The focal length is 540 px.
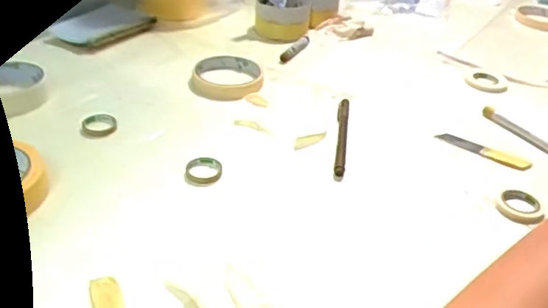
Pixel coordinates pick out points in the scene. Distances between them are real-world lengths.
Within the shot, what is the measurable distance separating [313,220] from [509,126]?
0.842ft

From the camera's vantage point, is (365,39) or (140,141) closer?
(140,141)

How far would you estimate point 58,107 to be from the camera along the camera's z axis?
59.8 cm

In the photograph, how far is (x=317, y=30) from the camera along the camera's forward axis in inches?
30.65

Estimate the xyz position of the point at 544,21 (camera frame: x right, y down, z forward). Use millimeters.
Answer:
(450, -221, 900)

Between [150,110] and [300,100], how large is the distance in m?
0.172

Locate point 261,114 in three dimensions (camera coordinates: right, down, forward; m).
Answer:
(-0.013, -0.044, 0.600)

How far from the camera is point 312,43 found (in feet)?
2.497

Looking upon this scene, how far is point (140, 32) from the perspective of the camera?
2.457 feet

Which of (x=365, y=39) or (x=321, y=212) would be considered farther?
(x=365, y=39)

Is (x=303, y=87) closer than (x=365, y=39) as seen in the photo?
Yes

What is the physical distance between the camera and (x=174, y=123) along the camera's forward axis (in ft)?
1.923

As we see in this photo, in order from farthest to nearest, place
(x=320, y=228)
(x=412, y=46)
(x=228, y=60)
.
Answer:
1. (x=412, y=46)
2. (x=228, y=60)
3. (x=320, y=228)

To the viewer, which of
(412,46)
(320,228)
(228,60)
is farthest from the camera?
(412,46)

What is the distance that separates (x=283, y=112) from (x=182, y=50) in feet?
0.686

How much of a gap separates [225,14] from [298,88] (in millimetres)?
251

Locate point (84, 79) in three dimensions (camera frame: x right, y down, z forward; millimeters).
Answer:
(-225, -88, 641)

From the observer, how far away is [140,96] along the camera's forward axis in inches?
24.10

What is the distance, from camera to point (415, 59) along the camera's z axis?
752mm

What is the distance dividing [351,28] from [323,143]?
297 mm

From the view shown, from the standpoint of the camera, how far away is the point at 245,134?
1.882ft

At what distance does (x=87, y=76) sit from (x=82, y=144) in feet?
0.460

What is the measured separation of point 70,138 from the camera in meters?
0.545
